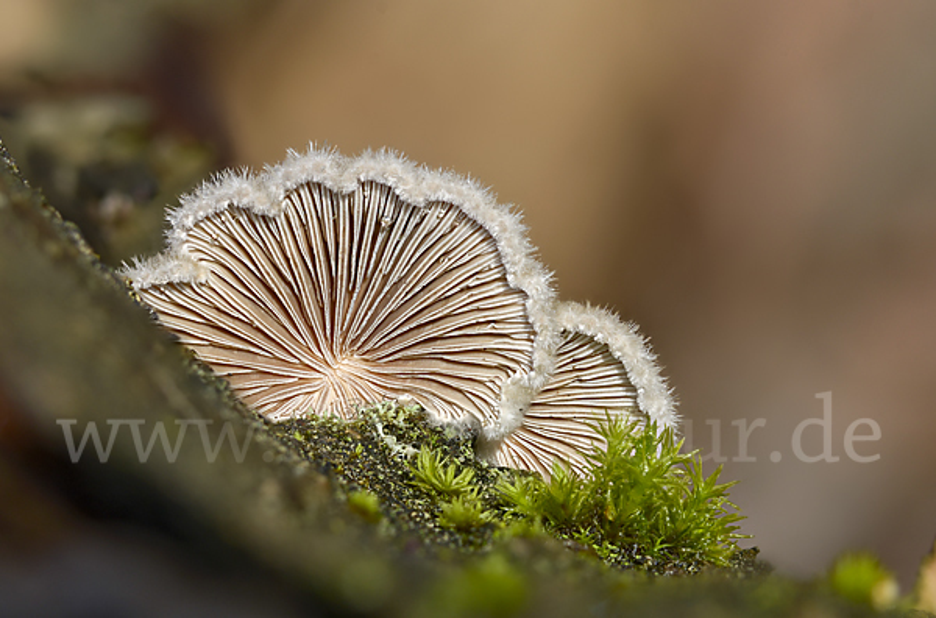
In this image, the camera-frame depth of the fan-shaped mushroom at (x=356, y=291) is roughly 3 cm.
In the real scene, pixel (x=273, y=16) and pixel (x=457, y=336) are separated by 3 cm, point to point.
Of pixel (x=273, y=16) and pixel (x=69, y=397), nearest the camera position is pixel (x=69, y=397).
